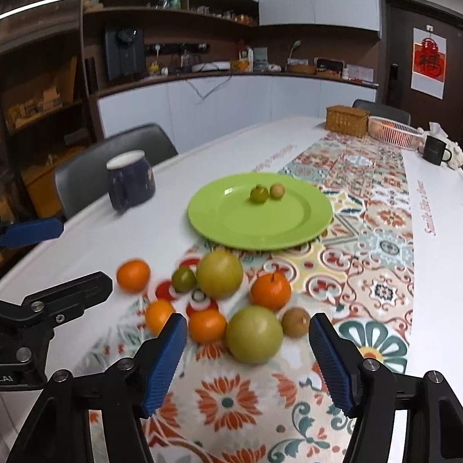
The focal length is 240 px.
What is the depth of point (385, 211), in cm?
38.4
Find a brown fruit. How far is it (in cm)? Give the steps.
Pixel: (295, 322)
Edges: (293, 337), (297, 307)
Apparent size = sqrt((297 - 293)^2 + (337 - 307)^2) = 30 px
Actual size: about 2.7 cm
Depth = focal length * actual size / apparent size = 240 * 2.7 / 30 = 21.6 cm
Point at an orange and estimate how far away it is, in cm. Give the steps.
Pixel: (271, 290)
Edges: (253, 283), (289, 297)
Apparent size = sqrt((289 - 253)^2 + (297 - 283)^2) = 39 px
Actual size: about 3.7 cm
Depth = focal length * actual size / apparent size = 240 * 3.7 / 39 = 22.8 cm
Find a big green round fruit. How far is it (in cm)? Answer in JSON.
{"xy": [254, 334], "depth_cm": 17.9}
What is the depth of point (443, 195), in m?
0.456
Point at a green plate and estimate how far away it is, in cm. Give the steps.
Pixel: (221, 212)
Edges: (188, 211), (332, 211)
Apparent size = 332 - 188 = 144 px
Actual size: about 21.6 cm
Depth = focal length * actual size / apparent size = 240 * 21.6 / 144 = 36.0 cm
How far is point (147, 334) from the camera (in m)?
0.220
